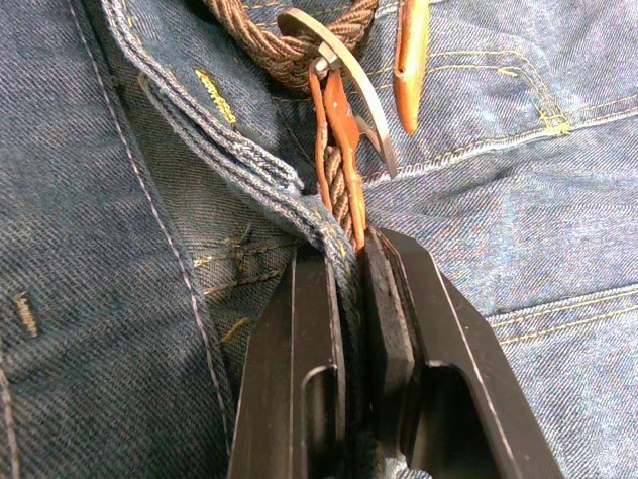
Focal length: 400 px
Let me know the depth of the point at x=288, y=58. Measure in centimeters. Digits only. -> 10.5
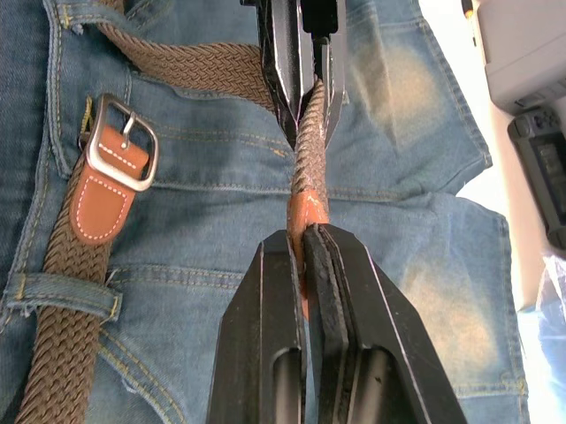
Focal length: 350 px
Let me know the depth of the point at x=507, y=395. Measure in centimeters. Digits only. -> 34.3
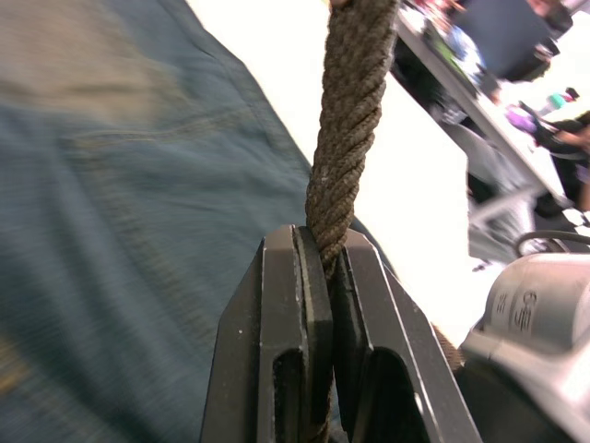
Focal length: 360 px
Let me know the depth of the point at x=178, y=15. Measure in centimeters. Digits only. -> 30.6
